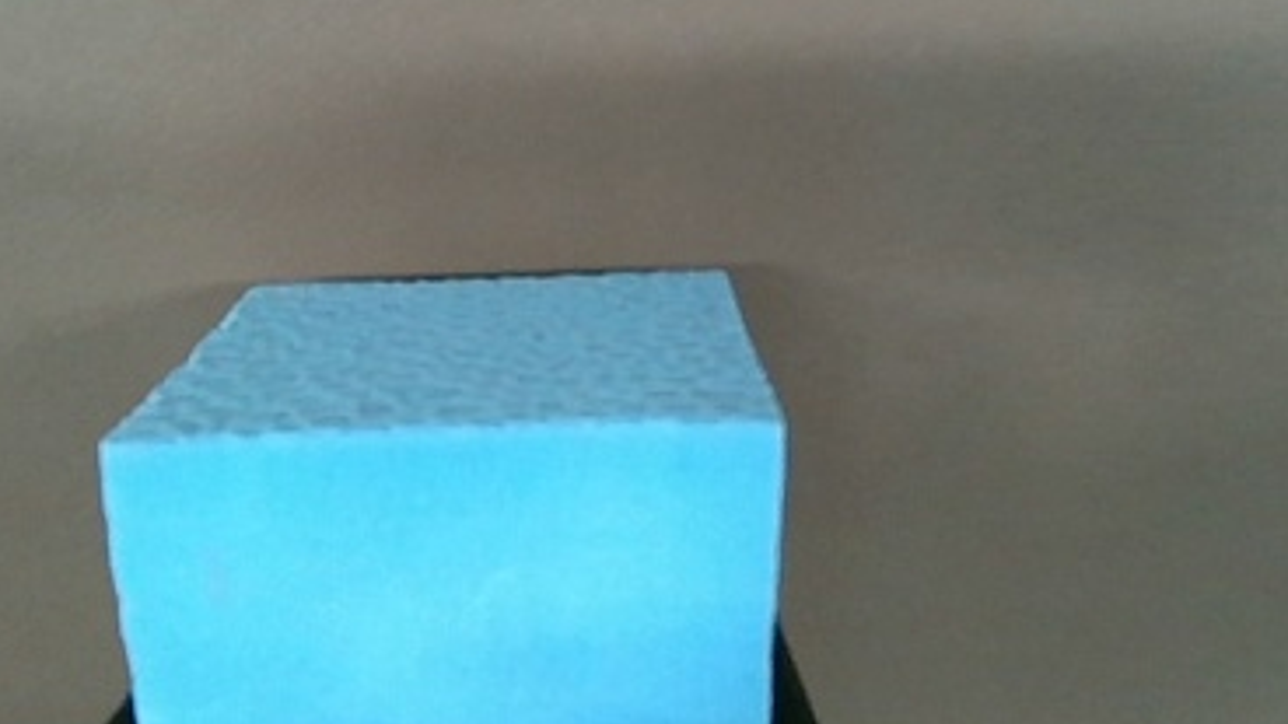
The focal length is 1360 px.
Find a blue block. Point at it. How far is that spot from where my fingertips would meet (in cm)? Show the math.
Where the fingertips would meet: pixel (493, 673), depth ≈ 16.4 cm
Blue block: pixel (446, 526), depth ≈ 11.3 cm
Forward = object depth − fingertip depth = 11.3 − 16.4 = -5.1 cm
Right of the fingertips ≈ -0.1 cm
Down from the fingertips ≈ -3.1 cm
Straight-line distance = √(forward² + right² + down²) = √((-5.1)² + (-0.1)² + (-3.1)²) = 6.0 cm
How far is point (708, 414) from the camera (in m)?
0.115
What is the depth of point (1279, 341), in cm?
18.3
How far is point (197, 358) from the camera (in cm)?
13.8
